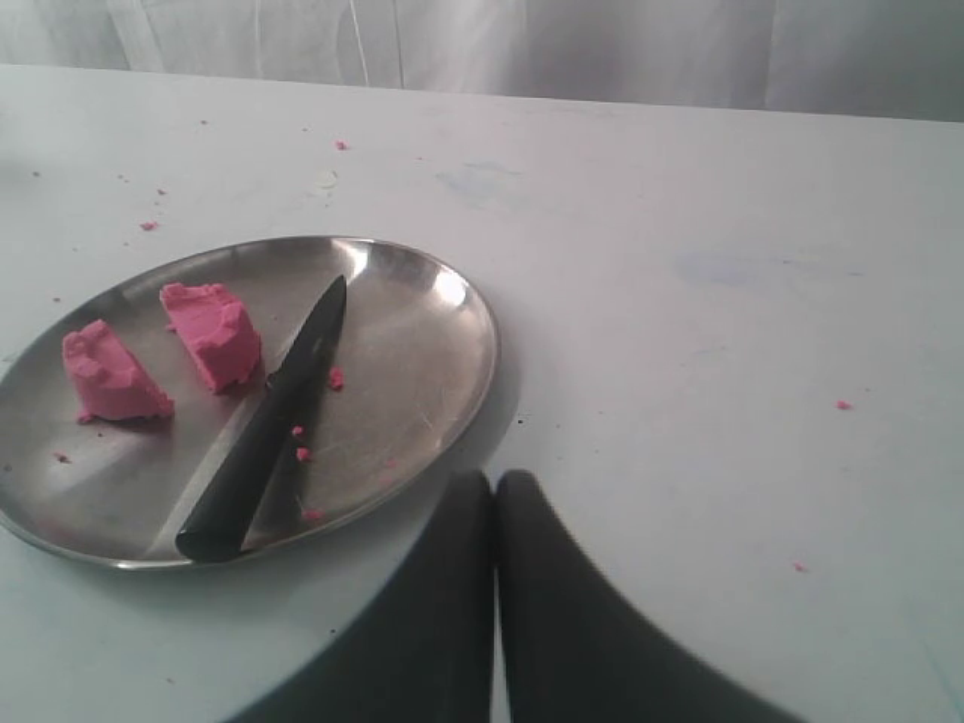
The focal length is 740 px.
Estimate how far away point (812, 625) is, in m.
0.279
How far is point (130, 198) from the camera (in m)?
0.637
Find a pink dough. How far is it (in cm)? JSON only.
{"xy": [115, 387], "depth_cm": 37.2}
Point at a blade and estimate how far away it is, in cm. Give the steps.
Position in the image: (312, 347)
Opposite edges: (302, 328), (334, 348)
Size in pixels = √((334 - 302)² + (348 - 328)²) = 38 px
True size ≈ 2.1 cm
Depth = focal length × true size / size in pixels = 740 × 2.1 / 38 = 40.9 cm
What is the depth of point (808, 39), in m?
0.696
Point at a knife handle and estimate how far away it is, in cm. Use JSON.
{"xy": [213, 533], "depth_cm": 29.4}
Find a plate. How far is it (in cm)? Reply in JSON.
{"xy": [416, 354], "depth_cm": 41.8}
